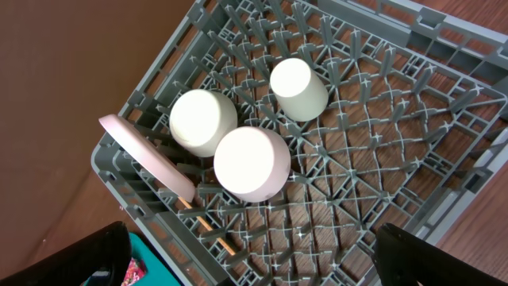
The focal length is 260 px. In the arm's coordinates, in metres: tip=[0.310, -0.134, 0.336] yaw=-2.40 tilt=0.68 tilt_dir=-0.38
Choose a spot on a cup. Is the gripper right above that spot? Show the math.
Cup: at (301, 89)
Spot straight below the gripper: (323, 200)
Offset right in the image: about -0.016 m
Offset up in the image: about 0.146 m
Image right, in the arm's axes = (cos(yaw), sin(yaw)) = (cos(-2.40), sin(-2.40)) = (-0.737, -0.675)
Image up, in the arm's axes = (-sin(yaw), cos(yaw)) = (0.675, -0.737)
Move = offset right * image right + offset up * image up = -0.016 * (-0.737, -0.675) + 0.146 * (0.675, -0.737) = (0.110, -0.097) m
New position = tip + move = (0.310, -0.134) + (0.110, -0.097) = (0.420, -0.231) m
Length of the move = sqrt(0.110^2 + (-0.097)^2) = 0.147 m
Lined up (within 0.02 m)? 0.147 >= 0.02, so no
